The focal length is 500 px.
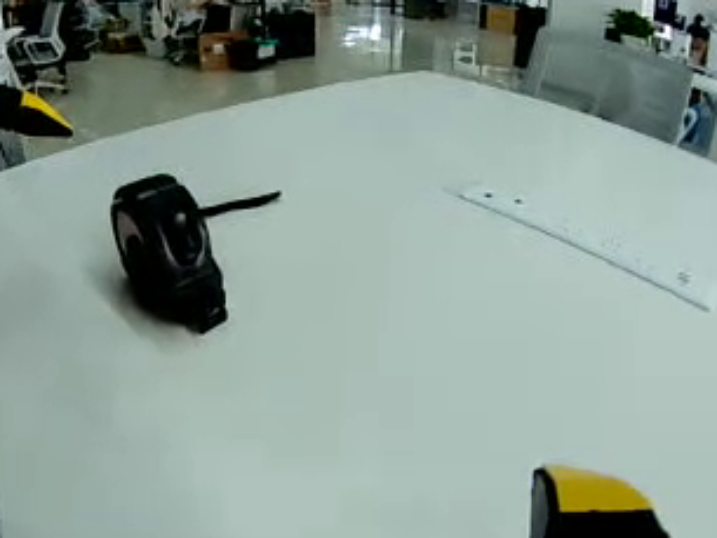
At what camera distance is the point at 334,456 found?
24.4cm

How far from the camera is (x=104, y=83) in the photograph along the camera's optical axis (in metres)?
4.12

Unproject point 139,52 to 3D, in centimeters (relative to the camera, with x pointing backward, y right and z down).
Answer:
(-528.2, -261.9, -268.0)

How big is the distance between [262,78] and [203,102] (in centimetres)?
90.1

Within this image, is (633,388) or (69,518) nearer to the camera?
(69,518)

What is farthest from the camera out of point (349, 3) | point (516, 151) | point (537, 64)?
point (349, 3)

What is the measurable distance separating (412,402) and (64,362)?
0.709 ft

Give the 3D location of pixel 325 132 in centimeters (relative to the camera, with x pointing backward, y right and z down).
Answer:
(-67.6, -4.3, -19.0)

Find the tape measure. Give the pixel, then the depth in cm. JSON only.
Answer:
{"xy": [170, 247], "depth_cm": 29.2}

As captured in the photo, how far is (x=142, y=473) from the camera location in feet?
0.72

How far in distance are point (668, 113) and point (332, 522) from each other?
1118 mm

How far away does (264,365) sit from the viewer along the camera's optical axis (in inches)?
11.58

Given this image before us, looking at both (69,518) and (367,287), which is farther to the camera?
(367,287)

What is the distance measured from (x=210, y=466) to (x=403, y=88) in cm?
87.1

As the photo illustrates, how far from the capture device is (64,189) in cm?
48.1

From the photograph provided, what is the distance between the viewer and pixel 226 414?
259 mm

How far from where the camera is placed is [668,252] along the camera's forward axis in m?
0.46

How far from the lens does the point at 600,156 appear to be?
0.70 meters
